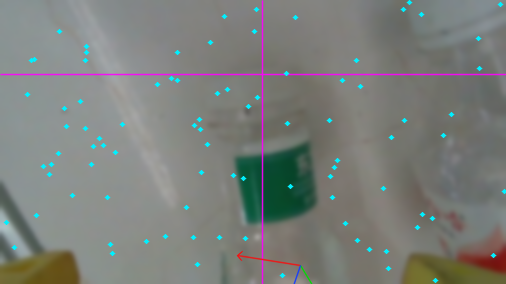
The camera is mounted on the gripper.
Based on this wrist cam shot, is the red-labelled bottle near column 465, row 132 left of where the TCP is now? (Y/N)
N.
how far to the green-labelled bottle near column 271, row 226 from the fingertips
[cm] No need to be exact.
4
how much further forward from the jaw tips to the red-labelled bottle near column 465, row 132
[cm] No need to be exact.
8
